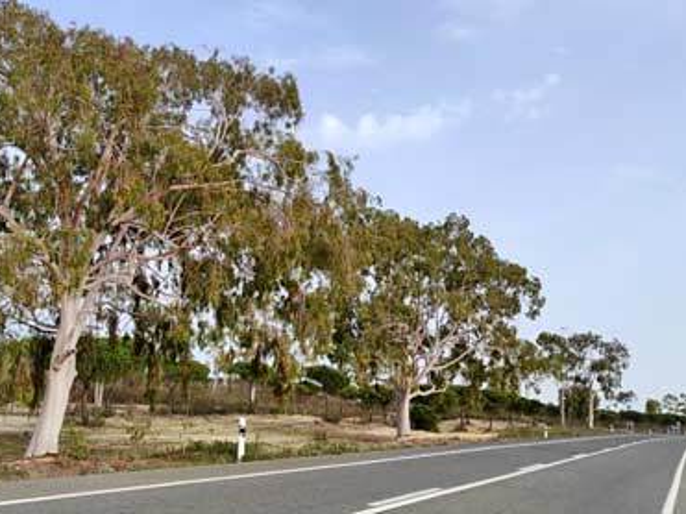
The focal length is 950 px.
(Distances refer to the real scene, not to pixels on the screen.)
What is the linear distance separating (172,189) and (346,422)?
47.7m

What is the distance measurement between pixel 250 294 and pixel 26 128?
6.09 metres

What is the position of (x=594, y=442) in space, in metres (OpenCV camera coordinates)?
(11.81, 8.77, 46.20)

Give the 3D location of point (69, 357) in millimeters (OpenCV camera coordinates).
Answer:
(-5638, 2082, 19309)

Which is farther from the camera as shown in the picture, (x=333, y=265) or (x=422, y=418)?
(x=422, y=418)

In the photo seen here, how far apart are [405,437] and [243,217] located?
26.9 m

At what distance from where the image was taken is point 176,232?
20.5 metres

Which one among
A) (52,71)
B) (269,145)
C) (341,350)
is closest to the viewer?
(52,71)

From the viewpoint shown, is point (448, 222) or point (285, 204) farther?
point (448, 222)

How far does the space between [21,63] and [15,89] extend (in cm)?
63

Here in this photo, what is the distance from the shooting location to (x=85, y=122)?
702 inches

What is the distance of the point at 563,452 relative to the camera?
105 feet

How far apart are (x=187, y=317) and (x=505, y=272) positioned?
32.3 meters

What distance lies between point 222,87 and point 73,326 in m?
6.25

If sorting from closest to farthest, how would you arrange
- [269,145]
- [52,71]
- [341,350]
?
[52,71] < [269,145] < [341,350]

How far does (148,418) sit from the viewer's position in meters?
48.8

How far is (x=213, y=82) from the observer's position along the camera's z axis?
21.0 m

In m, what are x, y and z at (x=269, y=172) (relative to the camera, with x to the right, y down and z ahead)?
(-1.64, -1.87, 21.12)

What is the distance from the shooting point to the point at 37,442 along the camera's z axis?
60.8 ft

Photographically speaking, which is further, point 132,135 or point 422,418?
point 422,418

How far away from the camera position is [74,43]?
18.6 meters

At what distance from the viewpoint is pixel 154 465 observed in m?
17.5

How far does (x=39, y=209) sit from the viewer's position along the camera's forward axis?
1961cm
